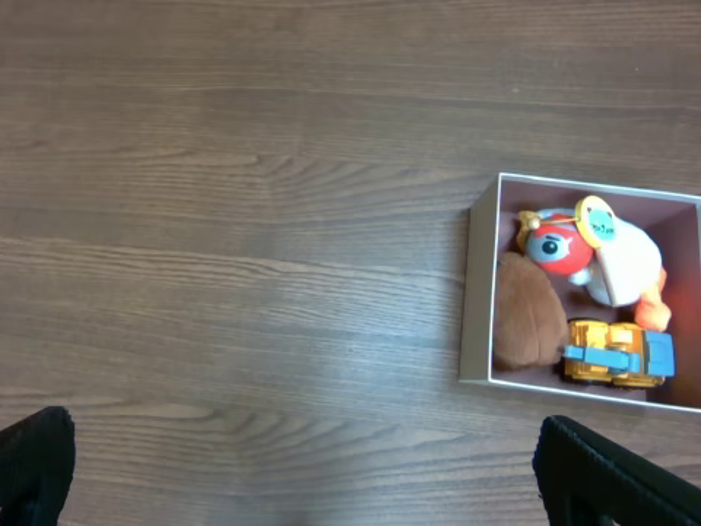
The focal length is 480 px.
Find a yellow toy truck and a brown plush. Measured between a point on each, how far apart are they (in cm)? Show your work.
Yellow toy truck: pixel (617, 352), depth ≈ 40.3 cm
Brown plush: pixel (532, 330), depth ≈ 41.2 cm
Gap in the image plane ≈ 7.1 cm
Depth gap = 41.2 − 40.3 = 0.9 cm
Total distance = √(gap in the image plane² + depth gap²) = √(7.1² + 0.9²) = 7.2 cm
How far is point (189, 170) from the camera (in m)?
0.548
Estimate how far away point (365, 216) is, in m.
0.528
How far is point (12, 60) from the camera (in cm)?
59.1
